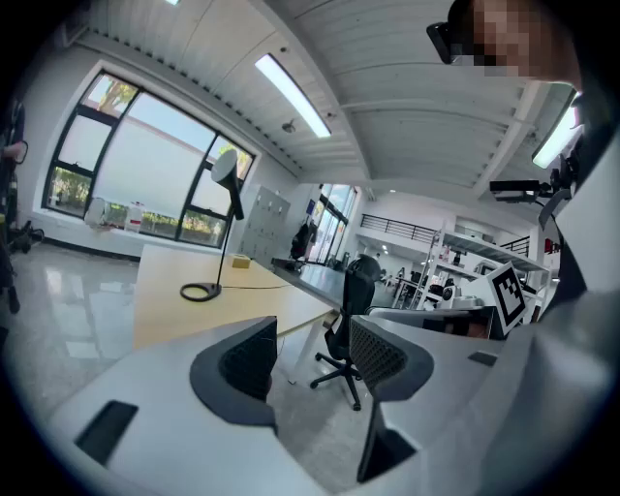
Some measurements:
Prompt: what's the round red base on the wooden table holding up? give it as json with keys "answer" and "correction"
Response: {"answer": "a thin stand with a cone-shaped lamp head", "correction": "the base is black, not red"}

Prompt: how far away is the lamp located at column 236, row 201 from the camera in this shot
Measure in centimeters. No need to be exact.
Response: 59 cm

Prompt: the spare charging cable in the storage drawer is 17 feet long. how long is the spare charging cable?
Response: 17 feet long

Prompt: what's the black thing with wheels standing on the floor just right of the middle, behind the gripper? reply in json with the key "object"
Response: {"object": "office chair"}

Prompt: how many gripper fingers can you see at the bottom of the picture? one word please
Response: two

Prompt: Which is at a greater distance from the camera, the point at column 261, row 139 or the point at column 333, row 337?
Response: The point at column 261, row 139

